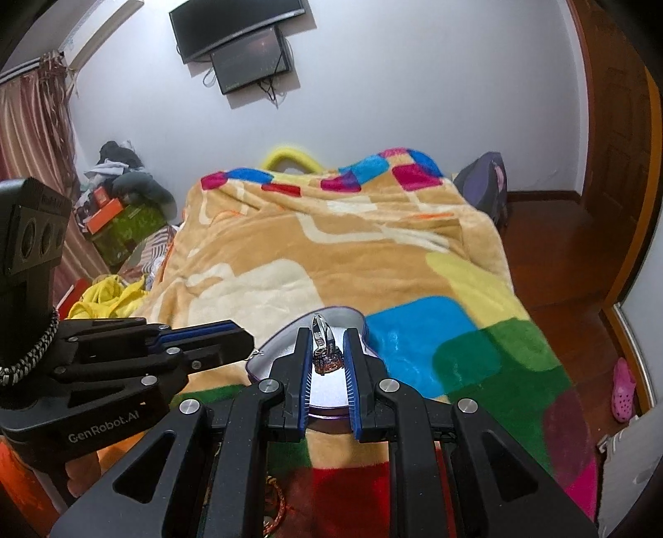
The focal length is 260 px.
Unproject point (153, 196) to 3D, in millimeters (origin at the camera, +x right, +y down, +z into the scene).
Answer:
(-1170, -537, 1432)

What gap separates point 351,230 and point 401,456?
12.75 inches

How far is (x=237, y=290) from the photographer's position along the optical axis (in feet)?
1.049

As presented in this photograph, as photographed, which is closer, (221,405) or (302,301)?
(221,405)

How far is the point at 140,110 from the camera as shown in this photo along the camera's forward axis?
1.120 meters

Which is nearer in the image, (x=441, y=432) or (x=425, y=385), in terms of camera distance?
(x=441, y=432)

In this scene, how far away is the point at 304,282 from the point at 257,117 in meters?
1.303

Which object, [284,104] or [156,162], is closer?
[284,104]

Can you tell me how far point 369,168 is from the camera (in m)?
0.661

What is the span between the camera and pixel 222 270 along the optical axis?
13.72 inches

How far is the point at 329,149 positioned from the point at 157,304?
1246 millimetres

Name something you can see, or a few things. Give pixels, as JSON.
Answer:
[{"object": "ring", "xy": [327, 352]}]

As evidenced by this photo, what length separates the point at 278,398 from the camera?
74 millimetres

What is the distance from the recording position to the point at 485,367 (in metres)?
0.160

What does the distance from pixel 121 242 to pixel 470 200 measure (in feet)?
6.728

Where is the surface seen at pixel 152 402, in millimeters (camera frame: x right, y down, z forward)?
(-65, 49, 73)

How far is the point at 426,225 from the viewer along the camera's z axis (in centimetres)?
40.4

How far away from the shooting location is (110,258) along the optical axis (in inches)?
53.07
